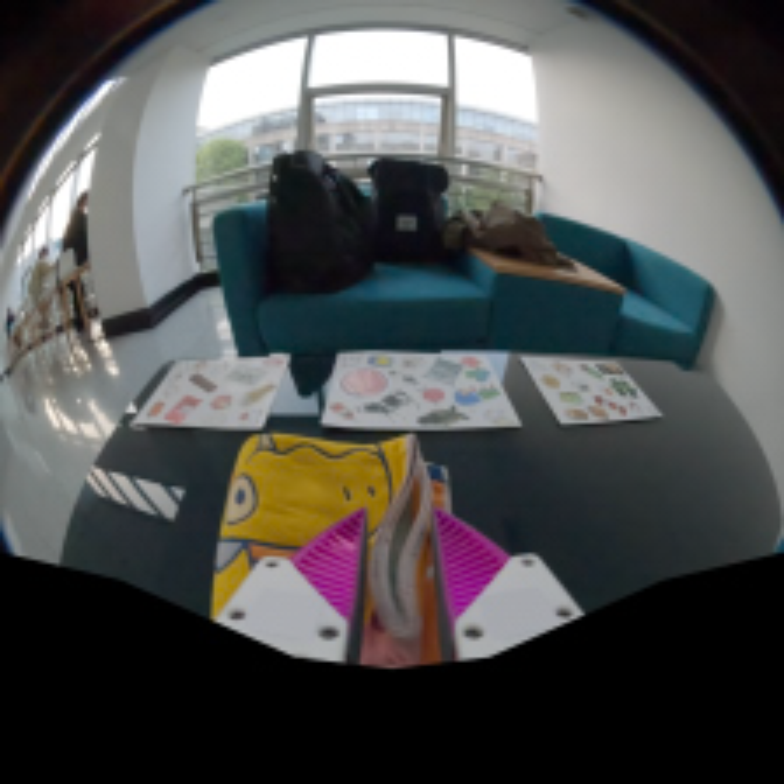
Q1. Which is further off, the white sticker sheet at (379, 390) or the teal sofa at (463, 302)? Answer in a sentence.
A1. The teal sofa, it's more distant.

